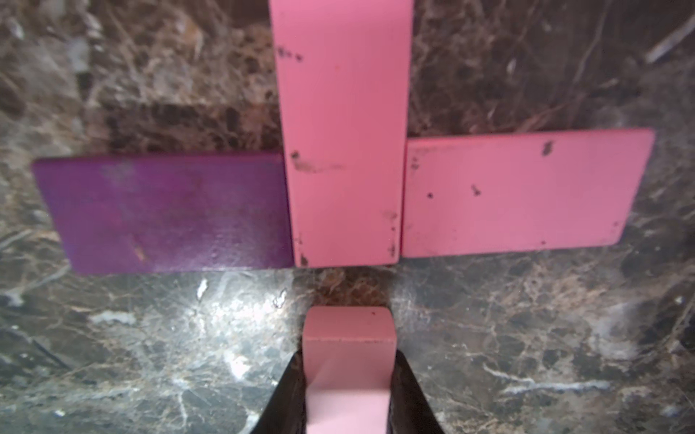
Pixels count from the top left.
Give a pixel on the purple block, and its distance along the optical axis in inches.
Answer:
(166, 214), 2.4 inches
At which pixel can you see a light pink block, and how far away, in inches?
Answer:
(348, 326), 3.1 inches
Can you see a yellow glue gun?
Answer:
No.
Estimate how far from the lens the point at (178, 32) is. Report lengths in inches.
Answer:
It's about 2.4 inches away.
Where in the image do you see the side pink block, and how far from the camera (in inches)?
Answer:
(514, 195), 2.5 inches
